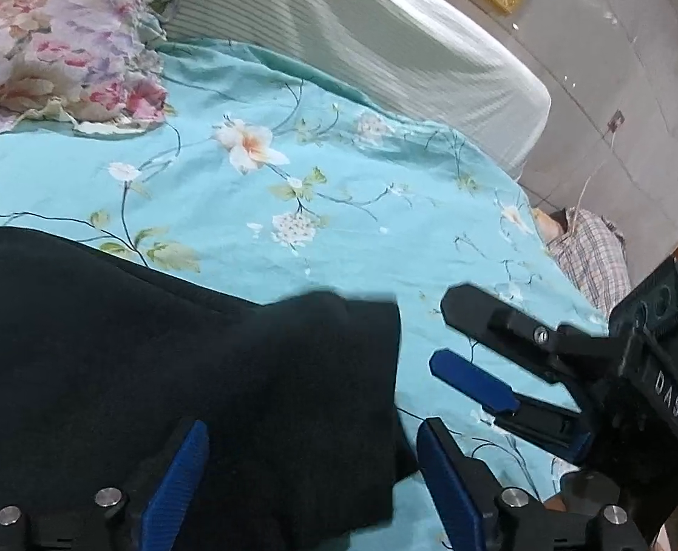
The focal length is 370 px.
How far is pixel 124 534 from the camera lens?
0.054 meters

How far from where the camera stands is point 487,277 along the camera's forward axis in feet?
1.529

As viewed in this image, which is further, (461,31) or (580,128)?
(580,128)

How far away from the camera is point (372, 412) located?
0.177m

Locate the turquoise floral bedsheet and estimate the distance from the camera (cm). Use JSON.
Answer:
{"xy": [210, 201], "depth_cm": 33.5}

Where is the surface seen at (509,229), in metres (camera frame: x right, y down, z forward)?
(0.333, -0.097, 0.675)

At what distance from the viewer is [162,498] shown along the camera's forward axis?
0.225 ft

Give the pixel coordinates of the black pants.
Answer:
(124, 378)

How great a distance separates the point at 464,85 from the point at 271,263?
2.075ft

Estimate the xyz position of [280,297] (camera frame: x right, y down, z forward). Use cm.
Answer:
(-4.6, 1.7, 29.1)

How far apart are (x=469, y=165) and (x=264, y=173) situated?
18.54 inches

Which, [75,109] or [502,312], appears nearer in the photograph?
[502,312]

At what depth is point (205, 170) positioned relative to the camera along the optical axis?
14.28 inches

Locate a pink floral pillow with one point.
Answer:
[9,43]

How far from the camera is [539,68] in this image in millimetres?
896

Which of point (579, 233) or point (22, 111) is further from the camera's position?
point (579, 233)

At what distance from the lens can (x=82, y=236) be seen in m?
0.233

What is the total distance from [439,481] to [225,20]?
582mm

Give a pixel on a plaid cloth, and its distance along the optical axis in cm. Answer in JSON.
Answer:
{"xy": [592, 263], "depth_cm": 130.5}

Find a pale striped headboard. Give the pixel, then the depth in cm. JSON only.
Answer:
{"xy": [350, 38], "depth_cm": 53.6}

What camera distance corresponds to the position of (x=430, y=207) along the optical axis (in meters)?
0.524
